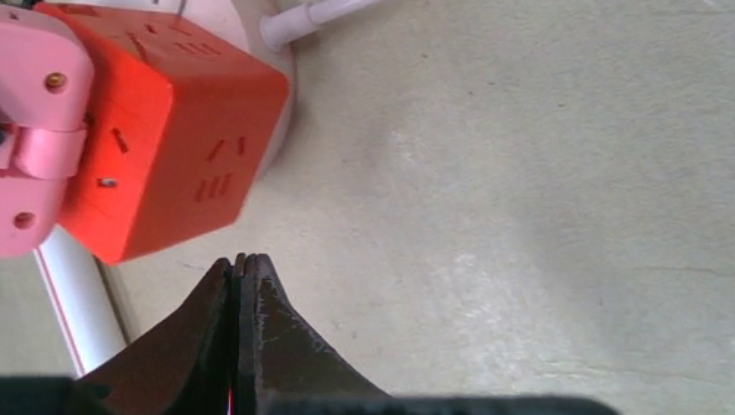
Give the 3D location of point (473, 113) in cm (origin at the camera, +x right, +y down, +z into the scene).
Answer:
(3.3, -3.1, 21.1)

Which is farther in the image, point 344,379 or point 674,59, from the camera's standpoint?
point 674,59

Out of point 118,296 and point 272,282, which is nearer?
point 272,282

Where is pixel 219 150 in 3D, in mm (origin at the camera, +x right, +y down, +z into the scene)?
(-43, -17, 179)

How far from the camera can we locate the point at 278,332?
0.324ft

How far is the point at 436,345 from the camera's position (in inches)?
9.18

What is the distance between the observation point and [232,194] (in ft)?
0.64

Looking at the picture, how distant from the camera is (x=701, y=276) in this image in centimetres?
19.4

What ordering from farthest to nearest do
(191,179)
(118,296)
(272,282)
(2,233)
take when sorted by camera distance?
(118,296) > (191,179) > (2,233) > (272,282)

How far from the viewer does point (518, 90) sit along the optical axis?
203 mm

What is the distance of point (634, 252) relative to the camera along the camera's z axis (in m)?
0.20

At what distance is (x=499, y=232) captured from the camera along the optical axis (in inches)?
8.47

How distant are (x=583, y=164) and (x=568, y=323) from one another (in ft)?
0.17

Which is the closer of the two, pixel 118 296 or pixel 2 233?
pixel 2 233

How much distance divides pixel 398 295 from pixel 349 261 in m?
0.02

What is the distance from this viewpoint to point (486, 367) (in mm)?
227

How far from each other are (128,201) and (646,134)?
0.15m

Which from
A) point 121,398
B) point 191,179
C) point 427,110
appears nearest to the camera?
point 121,398

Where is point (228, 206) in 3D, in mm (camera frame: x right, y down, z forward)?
(-44, 0, 196)

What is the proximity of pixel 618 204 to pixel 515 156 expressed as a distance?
3.2 centimetres

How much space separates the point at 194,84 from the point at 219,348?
86 millimetres

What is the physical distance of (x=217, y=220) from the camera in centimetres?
19.5

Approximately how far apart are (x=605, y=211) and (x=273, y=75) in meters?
0.11
